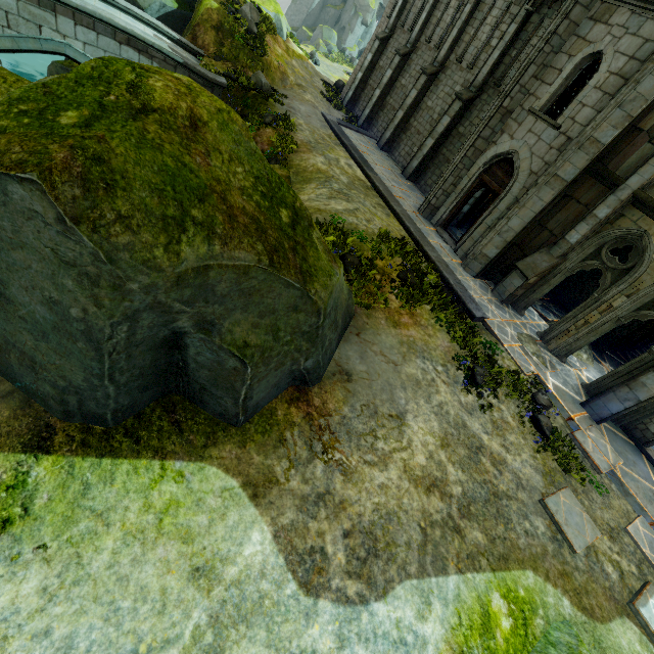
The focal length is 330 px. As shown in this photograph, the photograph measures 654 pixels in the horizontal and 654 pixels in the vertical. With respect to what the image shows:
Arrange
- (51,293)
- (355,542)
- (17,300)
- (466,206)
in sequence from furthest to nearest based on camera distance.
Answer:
(466,206) → (355,542) → (17,300) → (51,293)

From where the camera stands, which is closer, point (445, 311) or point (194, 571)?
point (194, 571)

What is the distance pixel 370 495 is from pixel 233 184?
5.38 m

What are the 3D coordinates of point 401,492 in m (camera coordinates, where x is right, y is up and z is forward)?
(1.33, -2.96, 5.86)

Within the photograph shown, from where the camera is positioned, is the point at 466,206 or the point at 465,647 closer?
the point at 465,647

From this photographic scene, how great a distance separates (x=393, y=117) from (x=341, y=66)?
32.4 metres

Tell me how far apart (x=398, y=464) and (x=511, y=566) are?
2.65 m

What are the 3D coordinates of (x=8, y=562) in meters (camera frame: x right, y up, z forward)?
(-3.25, -2.40, 3.33)

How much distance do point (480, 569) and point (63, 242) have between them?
7.66 meters

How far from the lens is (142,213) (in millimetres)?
3615

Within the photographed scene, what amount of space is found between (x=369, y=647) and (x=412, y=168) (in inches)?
755

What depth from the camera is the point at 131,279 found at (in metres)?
3.55

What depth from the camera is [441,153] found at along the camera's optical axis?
56.2ft

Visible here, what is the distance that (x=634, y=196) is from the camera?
9.76m

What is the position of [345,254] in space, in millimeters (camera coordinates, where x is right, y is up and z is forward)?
(531, 2024, 9188)

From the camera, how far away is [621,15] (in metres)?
9.52

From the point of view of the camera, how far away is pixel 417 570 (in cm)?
510

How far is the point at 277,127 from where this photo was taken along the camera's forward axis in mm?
15000

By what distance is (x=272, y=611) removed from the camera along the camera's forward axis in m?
4.00

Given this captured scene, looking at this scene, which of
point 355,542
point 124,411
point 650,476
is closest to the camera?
point 124,411

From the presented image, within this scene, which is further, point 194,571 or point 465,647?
point 465,647

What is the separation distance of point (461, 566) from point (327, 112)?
22.8 metres

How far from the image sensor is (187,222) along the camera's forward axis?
3926 millimetres
